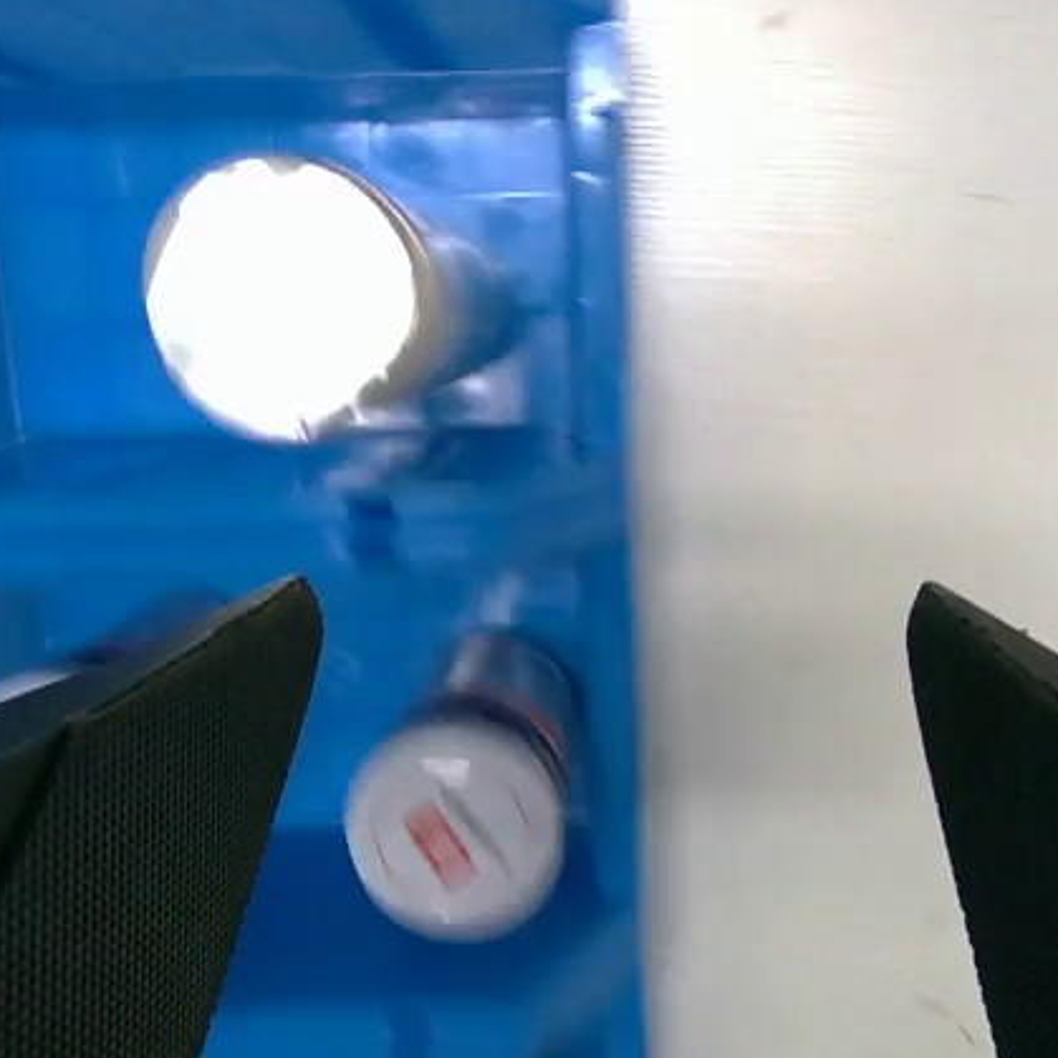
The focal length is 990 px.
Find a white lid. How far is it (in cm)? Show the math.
Position in the image: (453, 821)
Edge pixels: (347, 832), (564, 832)
Size in the image = 564 − 347 = 217 px
Actual size ≈ 6.3 cm
Depth = focal length × actual size / size in the image = 990 × 6.3 / 217 = 28.7 cm
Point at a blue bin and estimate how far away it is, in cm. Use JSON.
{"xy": [54, 64], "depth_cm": 31.8}
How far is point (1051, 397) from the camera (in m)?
0.37
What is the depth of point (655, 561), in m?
0.38
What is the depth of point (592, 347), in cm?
30.6
